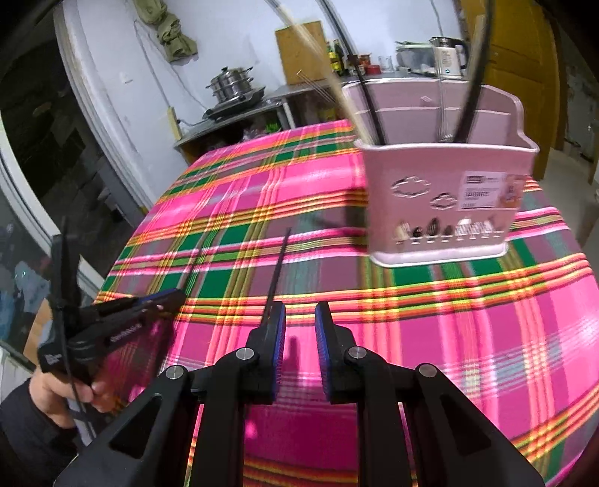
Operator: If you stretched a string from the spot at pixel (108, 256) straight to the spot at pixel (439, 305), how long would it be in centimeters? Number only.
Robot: 295.4
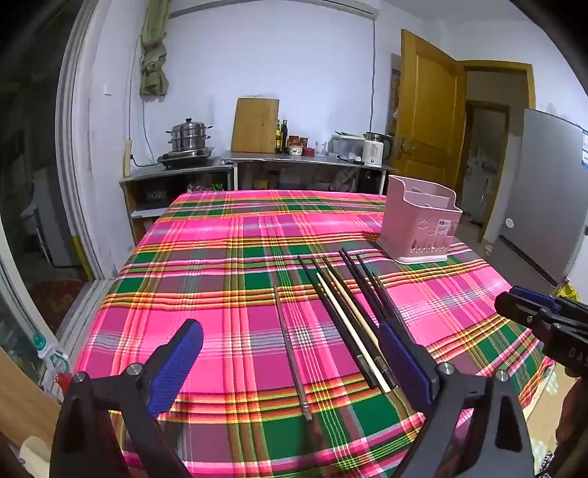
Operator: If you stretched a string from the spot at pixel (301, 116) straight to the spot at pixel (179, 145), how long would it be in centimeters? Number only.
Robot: 94.1
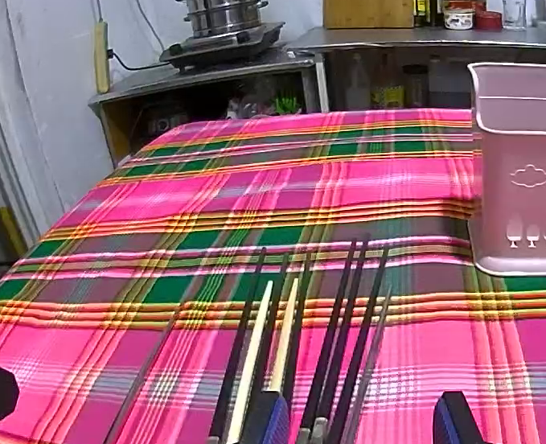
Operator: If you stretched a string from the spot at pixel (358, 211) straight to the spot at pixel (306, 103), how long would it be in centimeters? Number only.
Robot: 102.4
